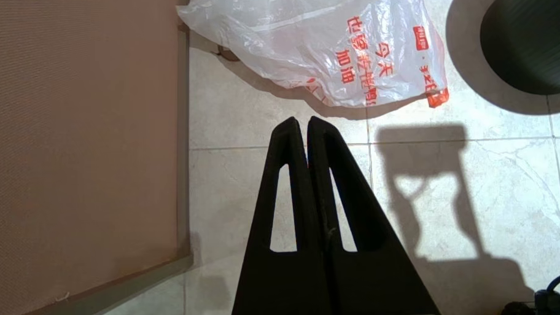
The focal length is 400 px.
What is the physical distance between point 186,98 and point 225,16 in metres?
0.151

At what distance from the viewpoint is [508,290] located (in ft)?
2.098

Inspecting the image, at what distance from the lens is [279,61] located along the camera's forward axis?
0.605 metres

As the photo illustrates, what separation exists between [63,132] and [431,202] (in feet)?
1.796

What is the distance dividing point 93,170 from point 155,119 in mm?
166

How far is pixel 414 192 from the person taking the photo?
664 millimetres

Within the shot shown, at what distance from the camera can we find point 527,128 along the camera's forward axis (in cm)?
68.0

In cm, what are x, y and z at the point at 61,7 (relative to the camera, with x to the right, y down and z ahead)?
(-19.0, -13.0, 33.6)

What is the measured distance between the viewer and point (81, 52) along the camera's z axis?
36.3 centimetres

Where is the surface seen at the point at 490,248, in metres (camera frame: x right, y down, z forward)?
(0.333, 0.144, 0.650)

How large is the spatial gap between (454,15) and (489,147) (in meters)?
0.241

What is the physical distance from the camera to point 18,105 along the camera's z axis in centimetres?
28.6

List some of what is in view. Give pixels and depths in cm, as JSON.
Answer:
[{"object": "bin", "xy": [550, 32], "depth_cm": 53.0}]

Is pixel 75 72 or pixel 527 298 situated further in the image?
pixel 527 298

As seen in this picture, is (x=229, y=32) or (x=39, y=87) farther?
(x=229, y=32)

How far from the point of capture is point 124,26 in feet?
1.478

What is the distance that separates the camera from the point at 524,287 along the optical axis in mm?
640

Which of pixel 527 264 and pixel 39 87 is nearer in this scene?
pixel 39 87
